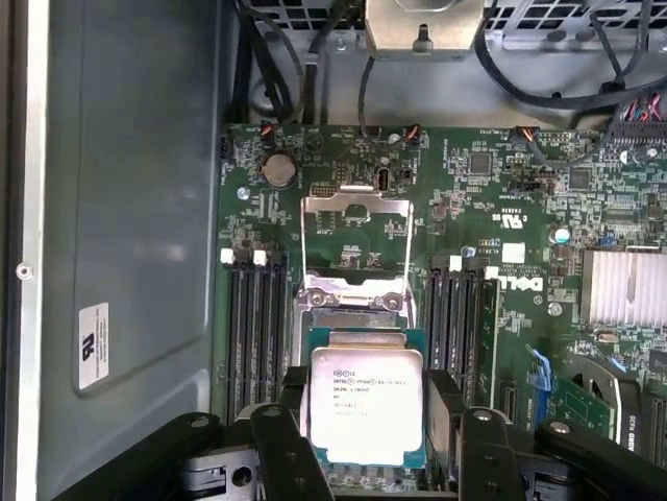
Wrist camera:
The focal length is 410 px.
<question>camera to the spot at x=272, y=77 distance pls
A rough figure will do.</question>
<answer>271 mm.</answer>
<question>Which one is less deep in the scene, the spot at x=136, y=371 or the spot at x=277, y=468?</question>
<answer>The spot at x=277, y=468 is in front.</answer>
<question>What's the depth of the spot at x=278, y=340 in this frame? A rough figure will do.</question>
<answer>Estimated at 260 mm.</answer>
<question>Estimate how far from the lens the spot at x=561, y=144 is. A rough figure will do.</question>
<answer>Roughly 243 mm from the viewpoint.</answer>
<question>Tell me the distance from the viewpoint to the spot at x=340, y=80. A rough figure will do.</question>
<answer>270 mm or so.</answer>
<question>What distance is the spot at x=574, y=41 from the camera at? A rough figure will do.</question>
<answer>The spot at x=574, y=41 sits about 255 mm away.</answer>
